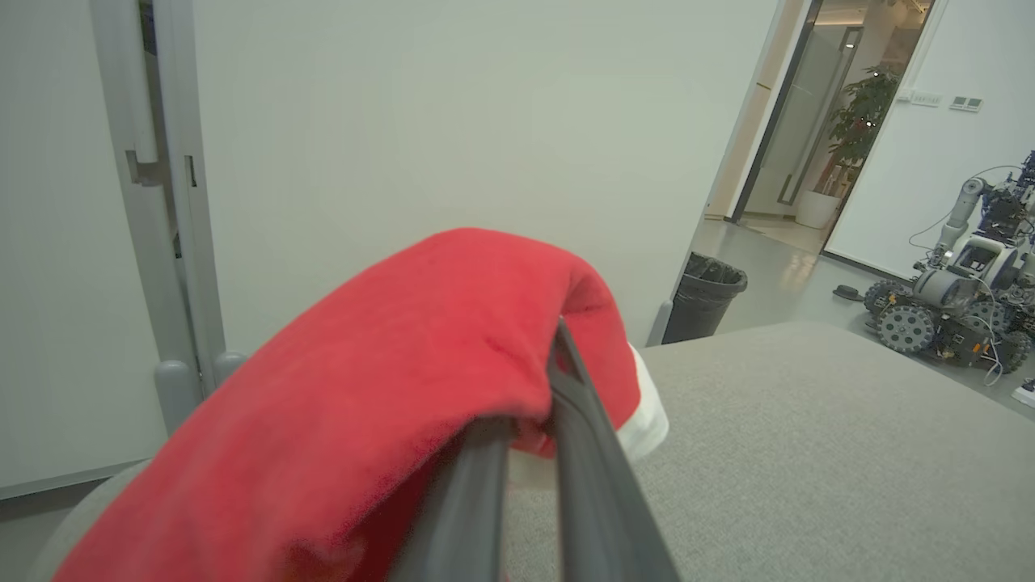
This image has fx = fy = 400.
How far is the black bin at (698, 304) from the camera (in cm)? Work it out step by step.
Real size ≈ 14.4 cm
Opposite edges: (674, 295), (723, 313)
Apparent size = √((723 − 674)² + (313 − 295)²) = 52 px
Distance from the camera = focal length × real size / apparent size = 400 × 14.4 / 52 = 110.8 cm
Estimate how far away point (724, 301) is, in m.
1.055
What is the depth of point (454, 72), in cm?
54.4
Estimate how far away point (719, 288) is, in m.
1.027
